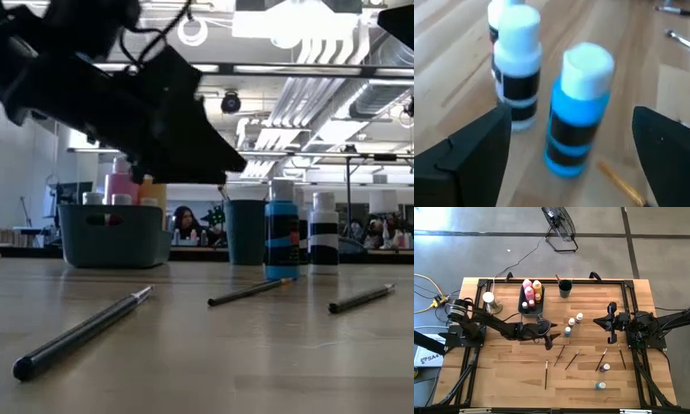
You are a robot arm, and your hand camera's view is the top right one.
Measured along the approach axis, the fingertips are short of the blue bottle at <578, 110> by 3.9 centimeters.
